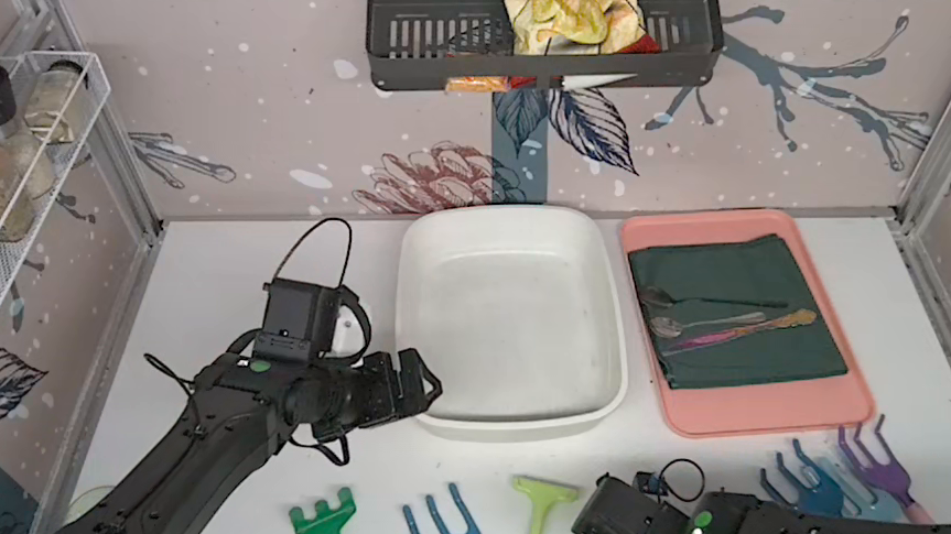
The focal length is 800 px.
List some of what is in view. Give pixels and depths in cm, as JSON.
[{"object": "pink tray", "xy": [793, 404], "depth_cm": 101.4}, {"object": "iridescent knife", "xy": [802, 315], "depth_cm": 110.0}, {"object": "dark green cloth", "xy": [765, 270], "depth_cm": 115.3}, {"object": "dark green small rake", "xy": [327, 524], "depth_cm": 92.0}, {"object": "silver spoon", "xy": [665, 327], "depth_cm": 106.9}]
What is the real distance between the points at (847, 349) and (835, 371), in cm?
4.5
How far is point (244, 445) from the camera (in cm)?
57.5
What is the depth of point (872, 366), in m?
1.056
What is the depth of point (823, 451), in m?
0.974
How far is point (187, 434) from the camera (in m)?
0.556
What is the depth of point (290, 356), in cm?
68.2
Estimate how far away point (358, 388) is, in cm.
76.5
